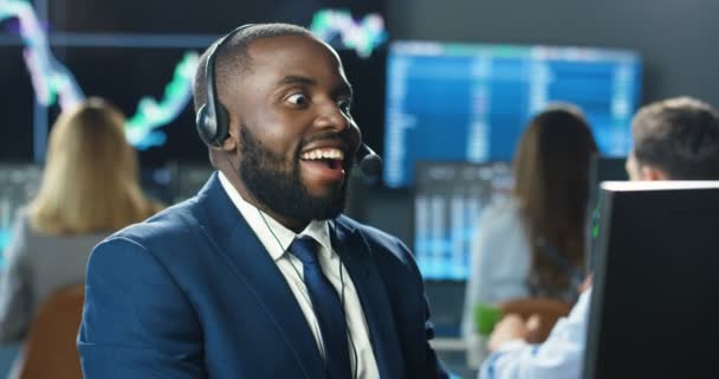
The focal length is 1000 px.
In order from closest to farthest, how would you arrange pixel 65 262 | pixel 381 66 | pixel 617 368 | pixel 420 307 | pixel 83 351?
1. pixel 617 368
2. pixel 83 351
3. pixel 420 307
4. pixel 65 262
5. pixel 381 66

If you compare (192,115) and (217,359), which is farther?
(192,115)

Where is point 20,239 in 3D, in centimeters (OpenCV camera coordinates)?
(-88, 13, 262)

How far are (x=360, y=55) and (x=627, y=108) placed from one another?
1.13 m

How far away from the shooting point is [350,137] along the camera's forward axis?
1194mm

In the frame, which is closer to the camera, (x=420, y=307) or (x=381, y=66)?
(x=420, y=307)

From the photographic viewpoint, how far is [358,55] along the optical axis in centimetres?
405

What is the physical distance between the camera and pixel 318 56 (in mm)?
1172

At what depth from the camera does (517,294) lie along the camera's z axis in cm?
292

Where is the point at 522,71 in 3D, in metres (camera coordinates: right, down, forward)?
(0.67, -0.48, 4.11)

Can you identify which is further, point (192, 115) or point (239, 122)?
point (192, 115)

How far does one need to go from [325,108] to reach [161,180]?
10.1ft

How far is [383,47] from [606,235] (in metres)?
3.22

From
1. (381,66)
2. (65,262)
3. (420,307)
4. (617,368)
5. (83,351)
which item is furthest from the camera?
(381,66)

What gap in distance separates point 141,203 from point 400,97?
162 cm

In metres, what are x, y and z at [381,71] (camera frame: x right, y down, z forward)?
(0.09, -0.48, 4.06)

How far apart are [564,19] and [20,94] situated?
2264 millimetres

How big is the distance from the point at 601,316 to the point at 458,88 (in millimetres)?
3249

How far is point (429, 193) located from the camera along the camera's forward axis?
3.41m

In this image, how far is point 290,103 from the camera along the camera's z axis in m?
1.15

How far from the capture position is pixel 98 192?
2656mm

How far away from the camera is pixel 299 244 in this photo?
122cm

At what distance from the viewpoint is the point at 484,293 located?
2943mm
